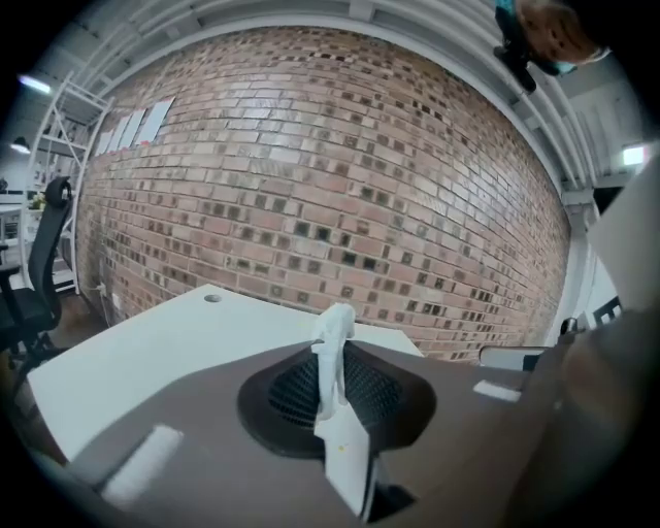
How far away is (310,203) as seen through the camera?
1.698ft

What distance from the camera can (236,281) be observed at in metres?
0.53

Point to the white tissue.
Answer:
[335, 329]

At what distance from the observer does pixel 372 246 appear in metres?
0.55

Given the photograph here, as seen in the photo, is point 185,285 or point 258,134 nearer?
point 258,134

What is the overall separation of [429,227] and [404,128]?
43.5 centimetres

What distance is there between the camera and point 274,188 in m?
0.50

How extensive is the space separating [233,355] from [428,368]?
13.94 inches

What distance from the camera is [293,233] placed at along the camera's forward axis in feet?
1.72

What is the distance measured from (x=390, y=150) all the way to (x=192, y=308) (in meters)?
0.86

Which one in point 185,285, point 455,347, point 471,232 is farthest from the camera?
point 455,347

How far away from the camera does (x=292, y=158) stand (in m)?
0.49

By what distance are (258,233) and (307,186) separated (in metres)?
0.24

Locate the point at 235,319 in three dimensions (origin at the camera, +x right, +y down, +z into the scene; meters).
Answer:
(-0.262, 0.159, 0.384)

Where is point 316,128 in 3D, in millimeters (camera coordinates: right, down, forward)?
(-49, -507, 478)

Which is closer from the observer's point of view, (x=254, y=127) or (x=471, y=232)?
(x=254, y=127)

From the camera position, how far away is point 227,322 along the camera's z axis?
0.36m

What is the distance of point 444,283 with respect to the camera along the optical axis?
1.926ft
